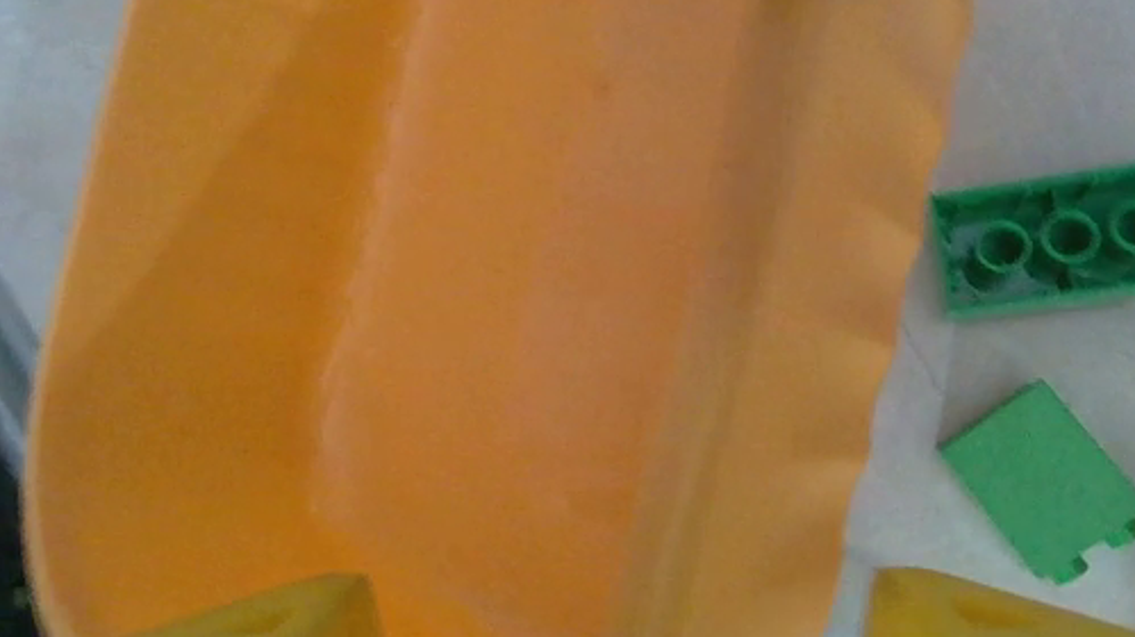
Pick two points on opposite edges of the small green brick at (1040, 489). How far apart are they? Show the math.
Physical size ≈ 3.1 cm
Opposite edges: (997, 524), (1097, 445)
Apparent size = √((1097 - 997)² + (524 - 445)²) = 127 px
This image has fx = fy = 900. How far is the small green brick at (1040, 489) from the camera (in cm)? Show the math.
Depth = focal length × physical size / apparent size = 900 × 3.1 / 127 = 22.0 cm
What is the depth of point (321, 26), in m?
0.215
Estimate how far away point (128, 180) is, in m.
0.186
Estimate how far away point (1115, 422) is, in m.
0.231
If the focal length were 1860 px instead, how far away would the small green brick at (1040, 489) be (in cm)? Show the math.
Depth = focal length × physical size / apparent size = 1860 × 3.1 / 127 = 45.4 cm
